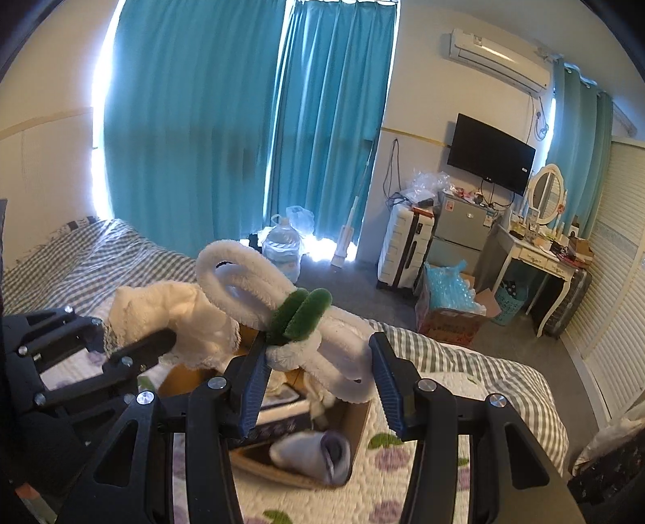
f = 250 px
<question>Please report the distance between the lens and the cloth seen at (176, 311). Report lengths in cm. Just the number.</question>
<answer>13.6</answer>
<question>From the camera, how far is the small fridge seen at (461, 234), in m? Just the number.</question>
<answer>1.521</answer>
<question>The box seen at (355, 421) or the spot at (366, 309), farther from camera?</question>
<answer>spot at (366, 309)</answer>
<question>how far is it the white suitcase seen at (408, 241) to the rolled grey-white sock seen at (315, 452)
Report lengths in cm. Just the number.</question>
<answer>158.4</answer>
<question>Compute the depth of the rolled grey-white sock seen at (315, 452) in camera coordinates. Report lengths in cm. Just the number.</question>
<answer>18.3</answer>
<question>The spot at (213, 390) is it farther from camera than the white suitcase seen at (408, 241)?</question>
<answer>no</answer>
